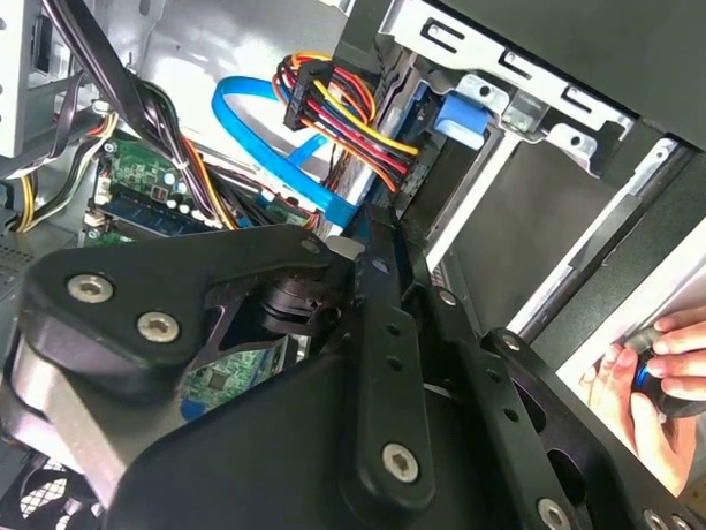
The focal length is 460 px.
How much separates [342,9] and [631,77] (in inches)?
3.29

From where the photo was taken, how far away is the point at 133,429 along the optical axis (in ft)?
0.210

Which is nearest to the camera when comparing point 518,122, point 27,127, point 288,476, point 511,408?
point 288,476

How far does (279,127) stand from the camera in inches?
12.25

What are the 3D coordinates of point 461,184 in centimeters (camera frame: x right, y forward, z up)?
(3.9, 16.5, 2.9)

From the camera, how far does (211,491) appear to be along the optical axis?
0.055 m

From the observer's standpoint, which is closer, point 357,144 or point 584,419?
point 584,419

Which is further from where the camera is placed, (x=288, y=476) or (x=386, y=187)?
(x=386, y=187)

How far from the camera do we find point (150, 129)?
0.233m

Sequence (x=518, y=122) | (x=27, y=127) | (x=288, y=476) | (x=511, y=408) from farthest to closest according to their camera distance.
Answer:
(x=27, y=127)
(x=518, y=122)
(x=511, y=408)
(x=288, y=476)

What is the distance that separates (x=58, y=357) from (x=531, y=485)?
72mm

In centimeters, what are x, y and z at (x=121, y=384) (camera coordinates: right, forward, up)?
(-3.3, 6.5, -1.7)

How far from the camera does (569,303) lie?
0.165 m

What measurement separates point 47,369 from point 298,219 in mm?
227

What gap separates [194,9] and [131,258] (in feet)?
0.830

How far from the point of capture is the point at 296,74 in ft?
0.523

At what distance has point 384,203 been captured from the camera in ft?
0.553

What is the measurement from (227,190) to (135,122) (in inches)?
2.46

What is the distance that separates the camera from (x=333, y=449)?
6.8cm

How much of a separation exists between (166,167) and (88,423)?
0.275m

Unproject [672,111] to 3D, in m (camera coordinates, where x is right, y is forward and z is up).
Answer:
(0.093, 0.131, 0.045)

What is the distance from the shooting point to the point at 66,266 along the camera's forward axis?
0.070m

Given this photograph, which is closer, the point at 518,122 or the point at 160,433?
the point at 160,433
